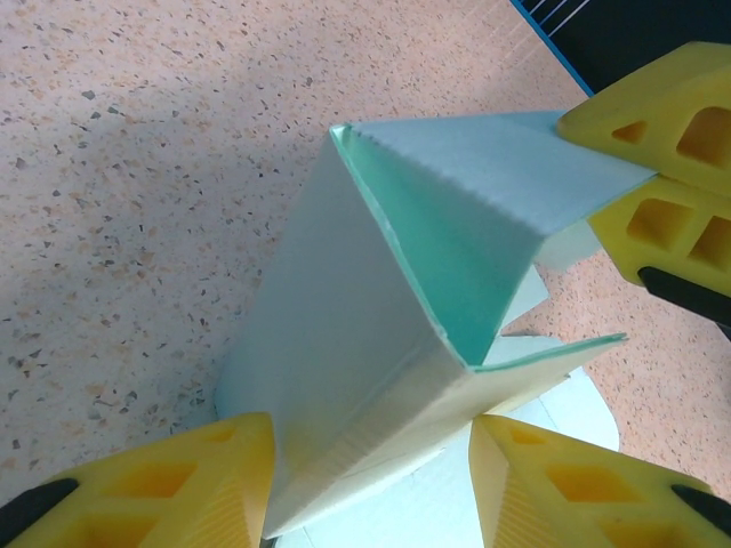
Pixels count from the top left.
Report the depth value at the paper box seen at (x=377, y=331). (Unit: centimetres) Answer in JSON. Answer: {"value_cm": 6.9}
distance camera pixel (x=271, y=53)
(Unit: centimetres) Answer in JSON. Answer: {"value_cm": 22.6}
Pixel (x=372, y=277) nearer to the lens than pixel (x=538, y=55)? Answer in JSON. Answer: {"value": true}
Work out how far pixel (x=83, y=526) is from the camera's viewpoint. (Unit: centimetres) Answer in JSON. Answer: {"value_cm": 5.7}
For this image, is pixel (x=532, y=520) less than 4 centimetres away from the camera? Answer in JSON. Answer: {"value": false}
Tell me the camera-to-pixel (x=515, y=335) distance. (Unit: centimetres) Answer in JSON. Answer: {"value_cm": 24.3}
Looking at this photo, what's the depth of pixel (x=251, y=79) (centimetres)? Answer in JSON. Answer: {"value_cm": 21.0}
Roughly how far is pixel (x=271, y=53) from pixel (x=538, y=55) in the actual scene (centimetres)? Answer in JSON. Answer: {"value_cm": 36.7}
